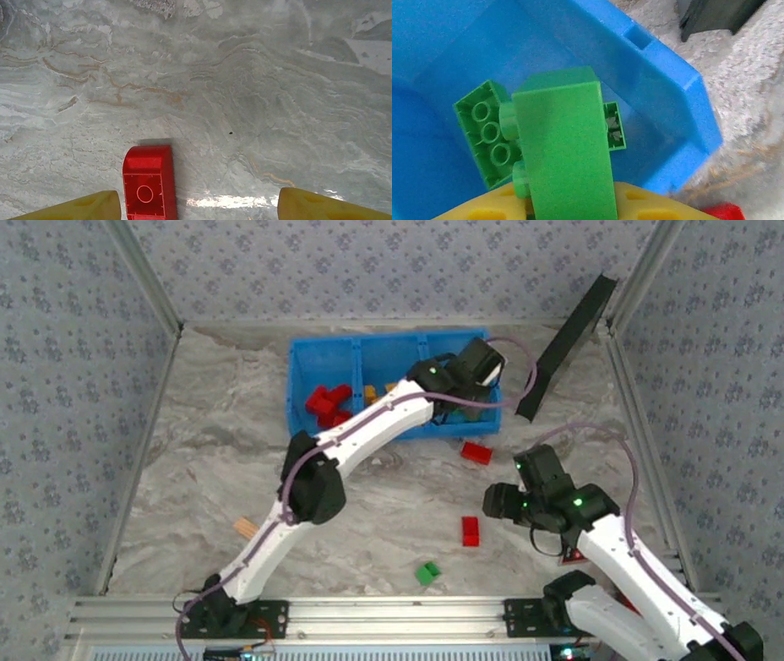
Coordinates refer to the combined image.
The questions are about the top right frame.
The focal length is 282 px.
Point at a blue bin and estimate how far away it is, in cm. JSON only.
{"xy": [415, 13], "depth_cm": 22.2}
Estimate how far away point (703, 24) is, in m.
0.218
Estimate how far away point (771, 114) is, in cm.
21.1
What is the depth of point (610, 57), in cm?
16.5
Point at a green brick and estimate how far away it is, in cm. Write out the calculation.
Pixel: (564, 157)
Endpoints: (526, 176), (611, 163)
Span in pixels = √((611 − 526)² + (176 − 163)²) = 86 px
True span ≈ 2.0 cm
Depth = focal length × true span / span in pixels = 282 × 2.0 / 86 = 6.6 cm
